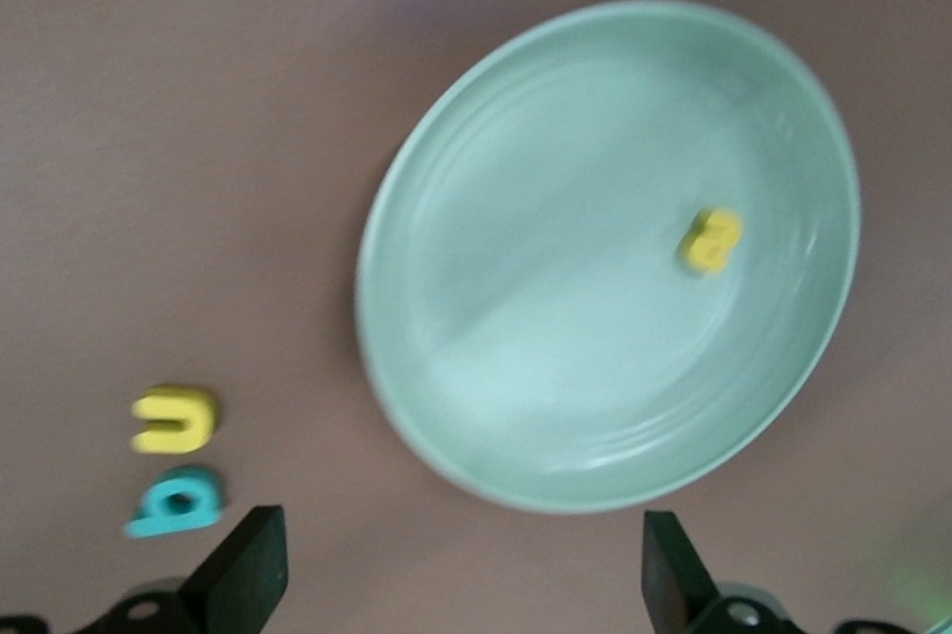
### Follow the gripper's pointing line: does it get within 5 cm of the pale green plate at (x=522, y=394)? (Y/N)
Y

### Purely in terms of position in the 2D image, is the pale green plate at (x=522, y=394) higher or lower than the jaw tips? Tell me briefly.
In the 2D image, the pale green plate at (x=522, y=394) appears higher than the jaw tips.

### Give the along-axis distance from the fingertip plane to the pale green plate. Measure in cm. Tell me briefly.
Looks like 9.6 cm.

